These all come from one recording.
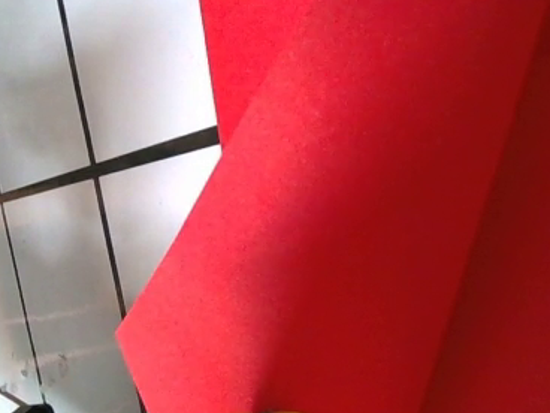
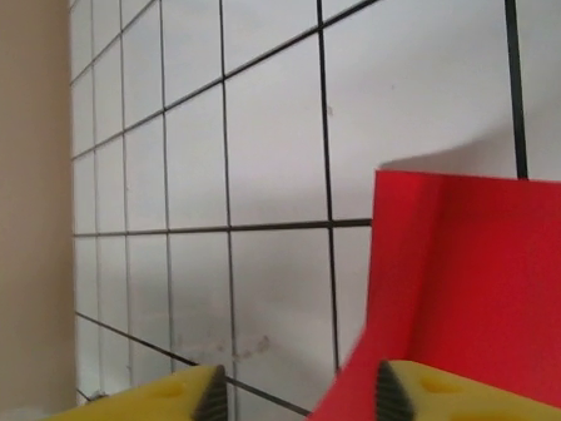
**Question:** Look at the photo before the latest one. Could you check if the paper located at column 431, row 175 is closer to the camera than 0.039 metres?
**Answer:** no

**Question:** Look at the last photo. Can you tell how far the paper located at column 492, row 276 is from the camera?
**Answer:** Looks like 0.176 metres.

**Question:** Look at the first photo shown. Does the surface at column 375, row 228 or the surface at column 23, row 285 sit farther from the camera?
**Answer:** That's the surface at column 23, row 285.

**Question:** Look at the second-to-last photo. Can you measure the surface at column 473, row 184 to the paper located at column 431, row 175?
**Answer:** ~0.006 metres

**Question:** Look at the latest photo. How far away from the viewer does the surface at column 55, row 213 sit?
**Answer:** Looks like 0.674 metres.

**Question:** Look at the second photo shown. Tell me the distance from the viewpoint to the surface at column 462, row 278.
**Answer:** Around 0.186 metres.

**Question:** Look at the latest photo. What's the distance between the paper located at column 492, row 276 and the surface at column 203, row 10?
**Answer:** Close to 0.275 metres.

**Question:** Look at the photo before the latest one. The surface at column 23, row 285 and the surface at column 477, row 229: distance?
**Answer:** I get 0.217 metres.

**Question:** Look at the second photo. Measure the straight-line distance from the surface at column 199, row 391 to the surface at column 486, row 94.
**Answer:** Best guess: 0.149 metres.

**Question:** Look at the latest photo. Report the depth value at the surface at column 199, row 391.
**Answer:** It's about 0.080 metres away.

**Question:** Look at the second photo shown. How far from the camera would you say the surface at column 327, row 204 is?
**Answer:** Approximately 0.249 metres.

